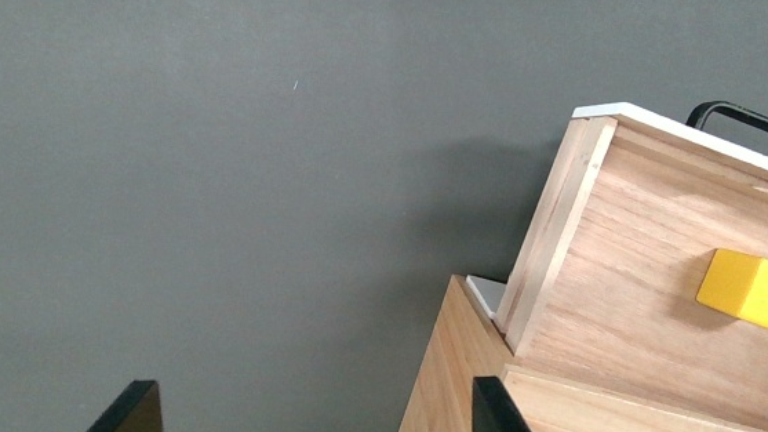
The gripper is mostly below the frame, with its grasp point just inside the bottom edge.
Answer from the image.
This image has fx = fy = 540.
Project the fingertip-to-block vector onto the approach axis: how long is it? Give it in m. Format: JSON
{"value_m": 0.239}
lateral delta fingertips to the block
Give it in m. Format: JSON Positive means right.
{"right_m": 0.309}
